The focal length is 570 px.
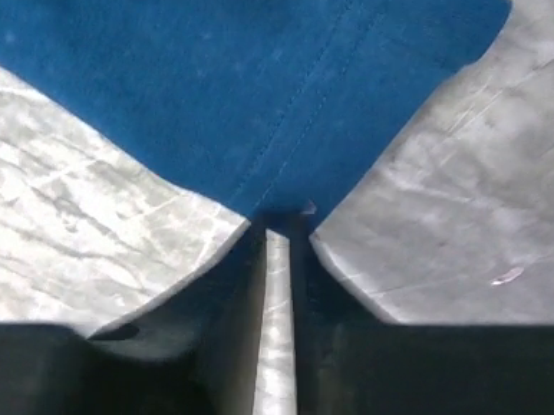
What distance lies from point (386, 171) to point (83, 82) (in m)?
0.081

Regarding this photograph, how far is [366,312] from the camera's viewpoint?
0.285 feet

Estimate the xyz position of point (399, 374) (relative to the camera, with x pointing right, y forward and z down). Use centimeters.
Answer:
(0.7, 3.3, 0.9)

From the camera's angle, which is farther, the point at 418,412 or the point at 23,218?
the point at 23,218

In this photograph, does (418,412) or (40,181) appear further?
(40,181)

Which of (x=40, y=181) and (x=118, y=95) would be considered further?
(x=40, y=181)

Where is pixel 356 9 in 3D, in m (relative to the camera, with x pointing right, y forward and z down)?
(0.018, 0.121, -0.044)

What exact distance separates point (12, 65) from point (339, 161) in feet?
0.291

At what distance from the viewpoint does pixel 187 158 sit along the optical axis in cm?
15.4

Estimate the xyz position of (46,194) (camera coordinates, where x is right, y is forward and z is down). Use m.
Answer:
(-0.071, 0.177, -0.004)

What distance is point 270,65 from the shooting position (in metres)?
0.133

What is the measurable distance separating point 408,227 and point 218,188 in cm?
5.4

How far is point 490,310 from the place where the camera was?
0.548 ft

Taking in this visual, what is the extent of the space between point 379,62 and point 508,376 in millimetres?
105

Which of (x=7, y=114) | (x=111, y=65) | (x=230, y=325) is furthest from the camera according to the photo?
(x=7, y=114)

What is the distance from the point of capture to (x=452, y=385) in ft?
0.106

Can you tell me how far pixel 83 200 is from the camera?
176 mm

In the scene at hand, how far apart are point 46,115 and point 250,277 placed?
0.301 ft

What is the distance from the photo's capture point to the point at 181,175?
0.158 m

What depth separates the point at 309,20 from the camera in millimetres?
125

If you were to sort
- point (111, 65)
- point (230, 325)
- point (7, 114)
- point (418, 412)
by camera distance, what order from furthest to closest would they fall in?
point (7, 114), point (111, 65), point (230, 325), point (418, 412)

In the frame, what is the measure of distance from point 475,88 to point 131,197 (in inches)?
4.03

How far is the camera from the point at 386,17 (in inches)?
4.74
